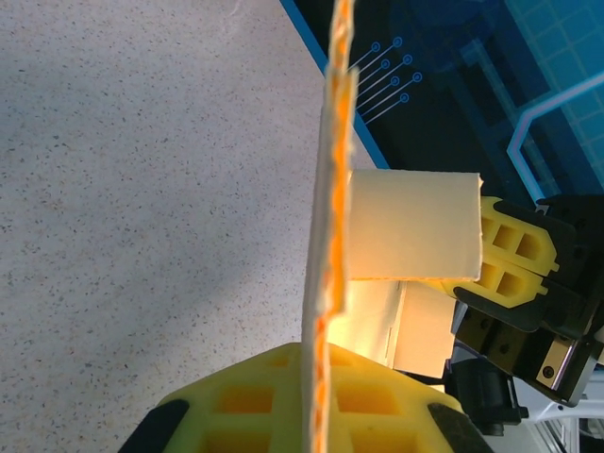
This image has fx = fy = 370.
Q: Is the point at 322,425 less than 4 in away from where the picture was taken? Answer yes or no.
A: yes
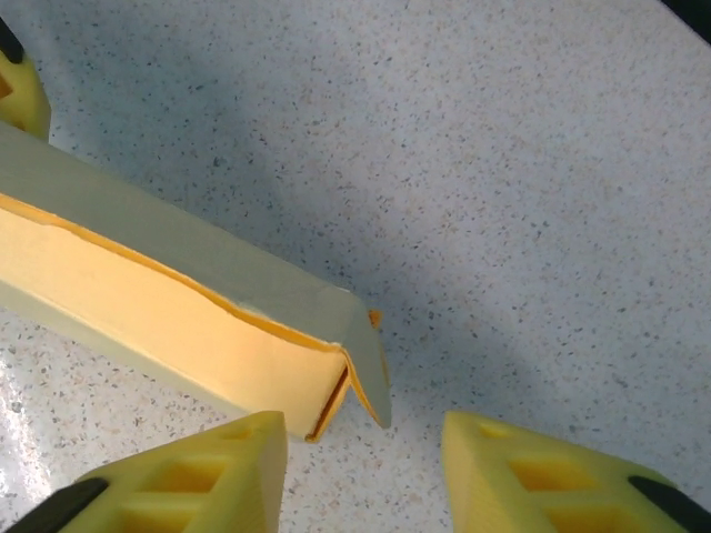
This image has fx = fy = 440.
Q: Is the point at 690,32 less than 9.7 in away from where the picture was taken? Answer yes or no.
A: no
